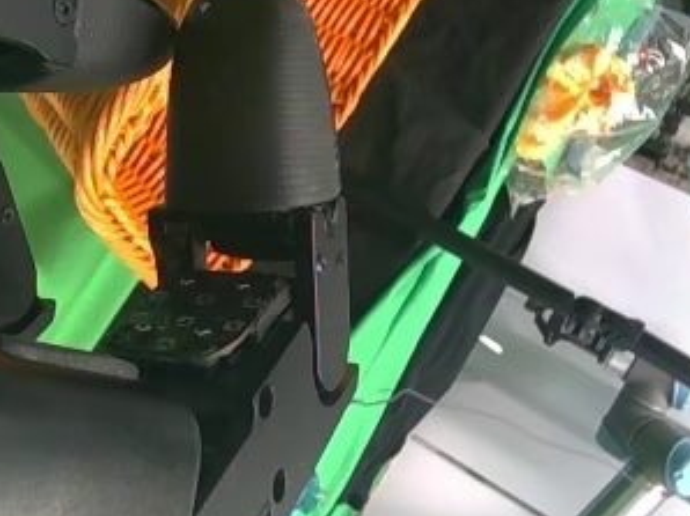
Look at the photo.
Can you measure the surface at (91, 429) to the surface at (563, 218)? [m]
2.065m
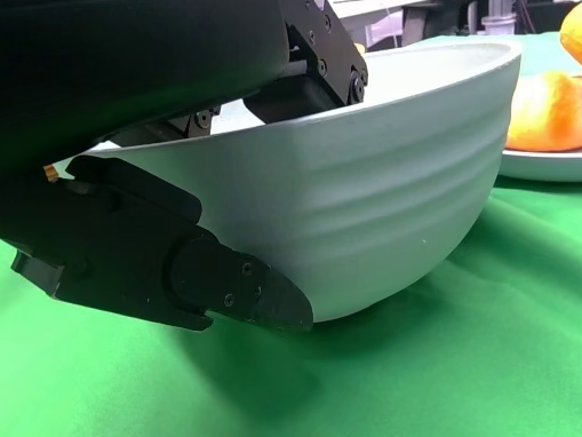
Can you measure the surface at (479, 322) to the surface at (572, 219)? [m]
0.103m
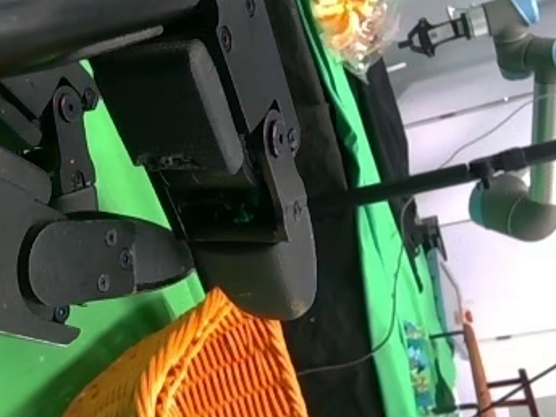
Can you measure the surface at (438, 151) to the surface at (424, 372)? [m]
1.045m
